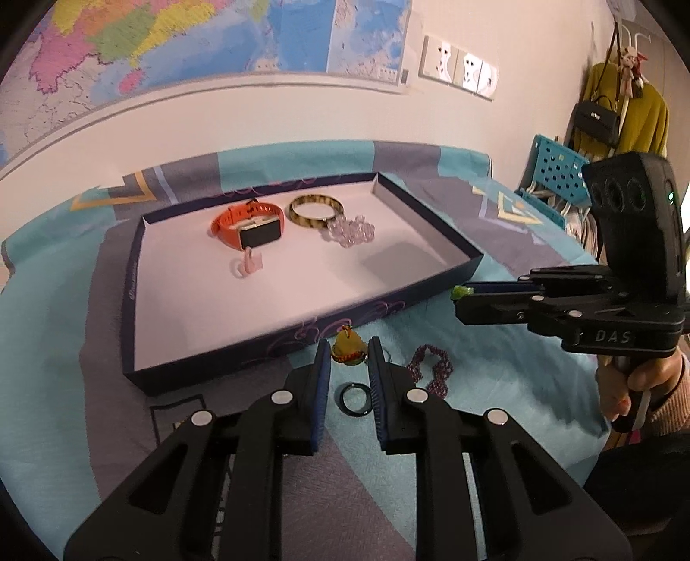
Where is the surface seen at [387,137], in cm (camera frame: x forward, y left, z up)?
(43.1, -7.4, 25.8)

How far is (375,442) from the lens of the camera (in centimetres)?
13.3

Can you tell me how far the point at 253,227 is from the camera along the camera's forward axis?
0.223m

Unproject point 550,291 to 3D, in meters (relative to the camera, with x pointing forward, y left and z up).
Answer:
(0.143, -0.140, -0.009)

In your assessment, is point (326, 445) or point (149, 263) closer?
point (326, 445)

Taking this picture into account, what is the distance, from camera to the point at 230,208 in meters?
0.249

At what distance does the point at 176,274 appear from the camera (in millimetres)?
200

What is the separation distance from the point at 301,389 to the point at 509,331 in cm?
20.2

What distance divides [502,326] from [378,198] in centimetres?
22.4

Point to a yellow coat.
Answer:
(643,117)

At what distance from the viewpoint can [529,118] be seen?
0.561 m

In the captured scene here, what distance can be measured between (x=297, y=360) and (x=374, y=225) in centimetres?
17.9

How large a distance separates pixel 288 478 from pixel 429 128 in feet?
1.875

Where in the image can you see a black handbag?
[597,123]

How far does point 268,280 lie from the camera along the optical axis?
211 millimetres

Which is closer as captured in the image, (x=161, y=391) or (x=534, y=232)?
(x=161, y=391)

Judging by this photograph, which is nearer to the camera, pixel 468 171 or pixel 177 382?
pixel 177 382

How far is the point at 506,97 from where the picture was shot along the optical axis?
1.551ft

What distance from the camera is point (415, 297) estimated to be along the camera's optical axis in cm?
20.5
